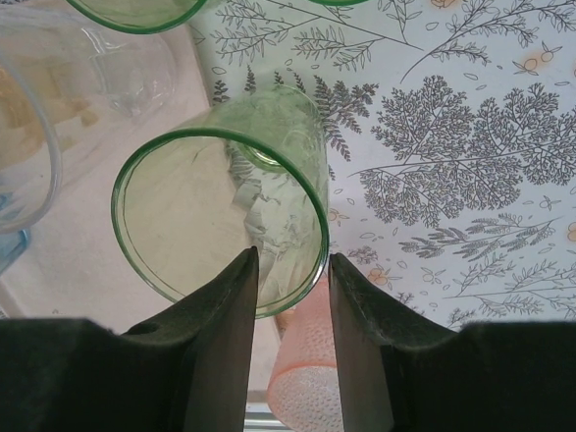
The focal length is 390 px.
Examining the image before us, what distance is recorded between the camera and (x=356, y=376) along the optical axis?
0.078 metres

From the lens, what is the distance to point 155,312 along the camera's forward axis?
1.206 feet

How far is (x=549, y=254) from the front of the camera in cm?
28.0

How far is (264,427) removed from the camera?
44.2cm

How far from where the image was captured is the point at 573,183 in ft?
0.824

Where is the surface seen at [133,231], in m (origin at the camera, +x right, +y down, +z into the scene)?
(-0.062, 0.006, 0.156)

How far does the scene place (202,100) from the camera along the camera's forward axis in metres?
0.258

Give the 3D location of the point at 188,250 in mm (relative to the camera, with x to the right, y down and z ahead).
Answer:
(-44, 16, 174)

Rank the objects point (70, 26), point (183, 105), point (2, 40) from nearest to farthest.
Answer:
point (2, 40) → point (70, 26) → point (183, 105)

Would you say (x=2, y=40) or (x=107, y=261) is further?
(x=107, y=261)

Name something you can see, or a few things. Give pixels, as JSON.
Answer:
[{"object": "green glass", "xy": [179, 222]}, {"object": "pink glass", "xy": [305, 378]}]

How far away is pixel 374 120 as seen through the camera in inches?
9.89

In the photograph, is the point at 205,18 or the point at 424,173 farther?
the point at 424,173

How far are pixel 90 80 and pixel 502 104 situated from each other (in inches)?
9.10

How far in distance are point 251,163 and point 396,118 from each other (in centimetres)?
10.3

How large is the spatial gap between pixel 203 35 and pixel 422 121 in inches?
5.90

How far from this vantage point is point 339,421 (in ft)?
0.828

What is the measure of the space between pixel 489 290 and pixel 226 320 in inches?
11.11
